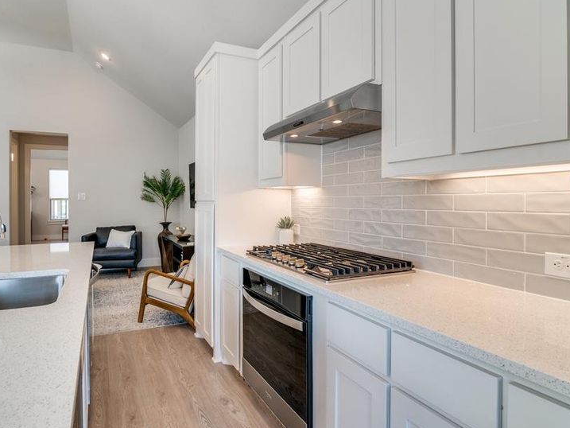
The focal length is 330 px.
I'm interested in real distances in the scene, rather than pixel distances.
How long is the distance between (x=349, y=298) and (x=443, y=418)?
1.48 ft

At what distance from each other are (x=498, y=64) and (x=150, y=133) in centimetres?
628

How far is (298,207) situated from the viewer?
2.80 m

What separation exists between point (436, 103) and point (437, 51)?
19 centimetres

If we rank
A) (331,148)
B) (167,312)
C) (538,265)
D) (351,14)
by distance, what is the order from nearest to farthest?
(538,265), (351,14), (331,148), (167,312)

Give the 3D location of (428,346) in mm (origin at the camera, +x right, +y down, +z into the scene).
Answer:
(423, 394, 1048)

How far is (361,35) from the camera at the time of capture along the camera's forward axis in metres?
1.65

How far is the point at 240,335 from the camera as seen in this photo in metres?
2.33

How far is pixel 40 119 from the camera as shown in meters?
5.38

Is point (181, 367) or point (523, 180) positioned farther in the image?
point (181, 367)

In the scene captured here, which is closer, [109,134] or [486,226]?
[486,226]

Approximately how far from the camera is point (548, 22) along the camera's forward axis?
100cm

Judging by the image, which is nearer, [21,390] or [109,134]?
[21,390]

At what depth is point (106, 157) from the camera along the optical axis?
5959mm

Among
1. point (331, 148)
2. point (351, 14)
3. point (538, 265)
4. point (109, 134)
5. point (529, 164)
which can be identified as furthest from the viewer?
point (109, 134)

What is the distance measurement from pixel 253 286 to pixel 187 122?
478cm

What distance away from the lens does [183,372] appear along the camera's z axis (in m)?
2.51

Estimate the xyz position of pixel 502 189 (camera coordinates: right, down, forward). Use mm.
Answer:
(895, -102, 1460)

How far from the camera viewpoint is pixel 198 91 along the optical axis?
306 cm

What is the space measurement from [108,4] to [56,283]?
3484mm

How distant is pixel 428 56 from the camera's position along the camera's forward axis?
135 cm

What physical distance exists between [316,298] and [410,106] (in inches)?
36.4

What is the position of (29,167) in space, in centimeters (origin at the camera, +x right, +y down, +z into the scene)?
(-535, -97, 654)
